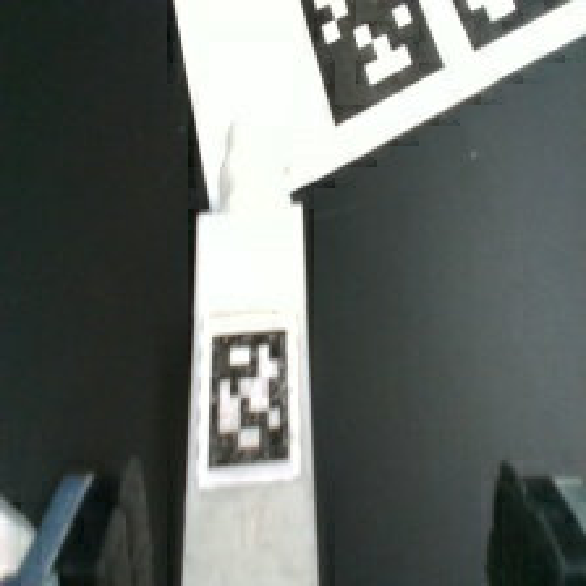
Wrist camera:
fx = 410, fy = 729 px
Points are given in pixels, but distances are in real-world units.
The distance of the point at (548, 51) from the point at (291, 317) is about 13.3 centimeters.
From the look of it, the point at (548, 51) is 16.8 centimeters from the camera.
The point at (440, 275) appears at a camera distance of 14.3 centimeters.
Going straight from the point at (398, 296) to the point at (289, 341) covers 5.2 centimeters.
